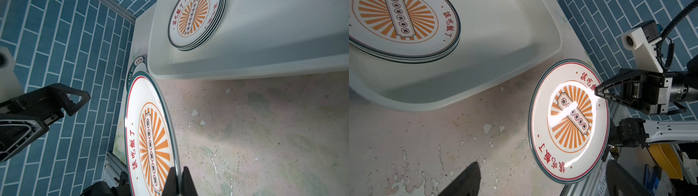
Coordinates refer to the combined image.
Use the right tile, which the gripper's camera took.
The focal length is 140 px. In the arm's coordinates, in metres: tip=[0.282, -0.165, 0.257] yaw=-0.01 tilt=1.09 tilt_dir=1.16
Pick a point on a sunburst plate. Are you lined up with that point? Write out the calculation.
Sunburst plate: pixel (569, 122)
Where the gripper would land if lowered straight down: (460, 168)
Gap right in the image ≈ 0.108 m
Gap up in the image ≈ 0.059 m
Image right, in the arm's axes = (cos(yaw), sin(yaw)) = (cos(-0.01), sin(-0.01)) = (1.000, -0.010)
Image up, in the arm's axes = (-sin(yaw), cos(yaw)) = (0.010, 1.000)
Move = gap right × image right + gap up × image up = 0.108 × (1.000, -0.010) + 0.059 × (0.010, 1.000) = (0.109, 0.058) m
New position = tip + move = (0.282, -0.165) + (0.109, 0.058) = (0.391, -0.107) m
Distance to move = √(0.109² + 0.058²) = 0.123 m
Lined up (within 0.02 m)? 0.123 ≥ 0.02, so no
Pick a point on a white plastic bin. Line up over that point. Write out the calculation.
White plastic bin: pixel (498, 34)
Where the gripper would land if lowered straight down: (460, 168)
Gap right in the image ≈ 0.022 m
Gap up in the image ≈ 0.323 m
Image right, in the arm's axes = (cos(yaw), sin(yaw)) = (cos(-0.01), sin(-0.01)) = (1.000, -0.010)
Image up, in the arm's axes = (-sin(yaw), cos(yaw)) = (0.010, 1.000)
Move = gap right × image right + gap up × image up = 0.022 × (1.000, -0.010) + 0.323 × (0.010, 1.000) = (0.025, 0.323) m
New position = tip + move = (0.282, -0.165) + (0.025, 0.323) = (0.307, 0.158) m
Distance to move = √(0.025² + 0.323²) = 0.324 m
Lined up before moving (within 0.02 m)? 0.324 ≥ 0.02, so no
